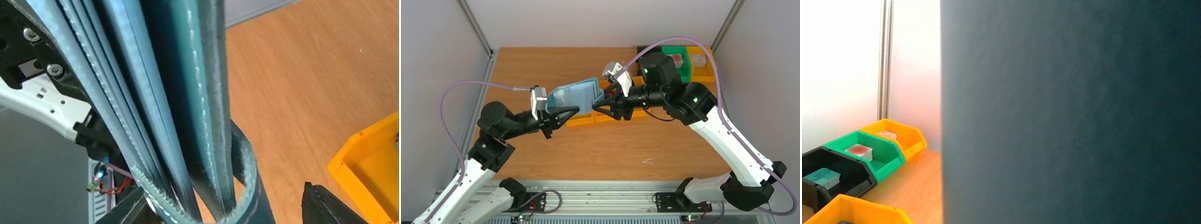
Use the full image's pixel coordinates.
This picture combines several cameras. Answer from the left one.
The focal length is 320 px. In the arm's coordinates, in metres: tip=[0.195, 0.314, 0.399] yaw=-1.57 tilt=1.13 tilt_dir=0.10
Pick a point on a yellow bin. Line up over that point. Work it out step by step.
Yellow bin: pixel (359, 168)
Where the gripper would land: (230, 201)
Gap right in the image ≈ 0.123 m
Gap up in the image ≈ 0.172 m
Image right, in the arm's axes = (cos(yaw), sin(yaw)) = (cos(-1.57), sin(-1.57)) = (0.001, -1.000)
Image up, in the arm's axes = (-sin(yaw), cos(yaw)) = (1.000, 0.001)
Move = gap right × image right + gap up × image up = 0.123 × (0.001, -1.000) + 0.172 × (1.000, 0.001) = (0.172, -0.123) m
Target = tip + move = (0.195, 0.314) + (0.172, -0.123) = (0.367, 0.191) m
Distance to move = √(0.172² + (-0.123)²) = 0.211 m
Lined up to begin with (within 0.02 m)? 0.211 ≥ 0.02, so no
